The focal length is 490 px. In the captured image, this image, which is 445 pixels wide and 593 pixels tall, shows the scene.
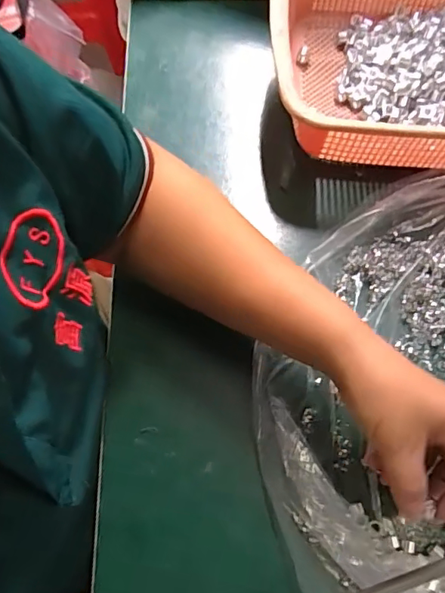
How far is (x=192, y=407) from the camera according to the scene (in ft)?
1.310

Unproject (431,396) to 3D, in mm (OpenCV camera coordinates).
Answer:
(134, 67, 298)

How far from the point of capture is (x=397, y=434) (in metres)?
0.291

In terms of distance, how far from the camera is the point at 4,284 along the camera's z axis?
23.1cm

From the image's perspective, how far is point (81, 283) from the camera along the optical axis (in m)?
0.267

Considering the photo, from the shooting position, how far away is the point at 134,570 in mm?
337

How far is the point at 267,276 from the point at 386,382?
104mm

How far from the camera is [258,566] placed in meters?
0.334

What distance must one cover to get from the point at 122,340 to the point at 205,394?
82mm

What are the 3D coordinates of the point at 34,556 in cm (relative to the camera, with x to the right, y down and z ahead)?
(-9.1, 12.9, 23.0)

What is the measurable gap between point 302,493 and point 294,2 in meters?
0.446

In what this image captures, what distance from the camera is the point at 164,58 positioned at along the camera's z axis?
53.3 cm

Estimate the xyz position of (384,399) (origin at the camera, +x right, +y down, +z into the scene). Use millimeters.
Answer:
(102, 68, 294)

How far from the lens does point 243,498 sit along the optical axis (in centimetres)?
36.1

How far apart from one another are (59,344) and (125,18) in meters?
0.485

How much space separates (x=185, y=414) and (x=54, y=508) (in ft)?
0.545

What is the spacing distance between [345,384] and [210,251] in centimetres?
12.7

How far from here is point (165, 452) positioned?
382 mm
